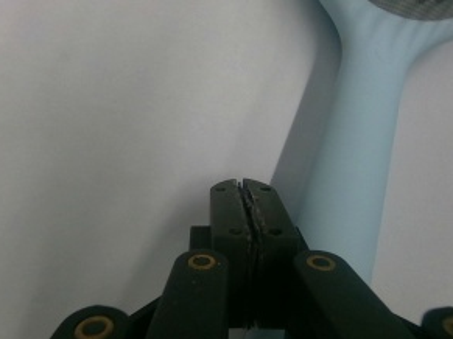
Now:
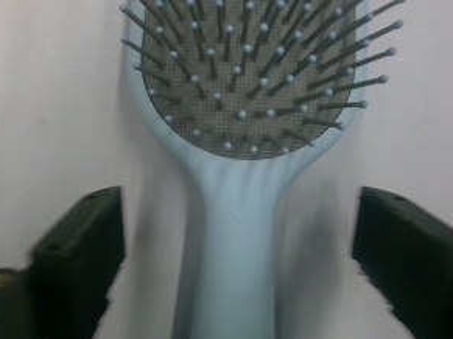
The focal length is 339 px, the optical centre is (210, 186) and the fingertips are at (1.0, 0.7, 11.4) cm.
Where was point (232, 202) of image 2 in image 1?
[381, 48]
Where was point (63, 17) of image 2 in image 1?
out of view
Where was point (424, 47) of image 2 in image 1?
out of view
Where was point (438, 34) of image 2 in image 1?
out of view
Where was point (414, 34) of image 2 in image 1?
out of view
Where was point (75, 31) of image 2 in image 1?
out of view
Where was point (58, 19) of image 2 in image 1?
out of view
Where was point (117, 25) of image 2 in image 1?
out of view
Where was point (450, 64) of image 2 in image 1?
out of view
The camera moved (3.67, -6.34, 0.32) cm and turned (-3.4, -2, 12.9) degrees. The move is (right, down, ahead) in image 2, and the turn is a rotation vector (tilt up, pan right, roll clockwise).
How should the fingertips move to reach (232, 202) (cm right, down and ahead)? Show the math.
Match in image 1: (381, 48)
Lens distortion: small
Corrected for the turn = (381, 48) rotated by (3.4, 2, -12.9) degrees = (362, -17)
Parallax in y = -17 - 202 = -219 px
Pixels from centre = -17 - 186 = -203 px
Depth = (focal length * move down - pixels from centre * move ahead) / parallax = (339 * (-6.34) - (-203) * 0.32) / (-219) = (-2149.26 - (-64.96)) / (-219) = -2084.3 / (-219) = 9.5 cm
Right of the camera = (x - centre x) * depth / focal length = (232 - 210) * 9.5 / 339 = 0.6 cm
Down from the camera = (y - centre y) * depth / focal length = (202 - 186) * 9.5 / 339 = 0.4 cm
From the fingertips = (right, down, depth) - fingertips = (0.6, 0.4, 9.5) - (1.0, 0.7, 11.4) = (-0.4, -0.3, -1.9) cm
Is that point where the fingertips would close? yes
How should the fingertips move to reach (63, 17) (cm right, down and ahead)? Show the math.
Match in image 1: out of view, so can't triangulate
Depth ~ 11.9 cm
Right of the camera = (x - centre x) * depth / focal length = (63 - 210) * 11.9 / 339 = -5.2 cm
Down from the camera = (y - centre y) * depth / focal length = (17 - 186) * 11.9 / 339 = -5.9 cm
From the fingertips = (right, down, depth) - fingertips = (-5.2, -5.9, 11.9) - (1.0, 0.7, 11.4) = (-6.2, -6.6, 0.5) cm
Is that point where the fingertips would close? no
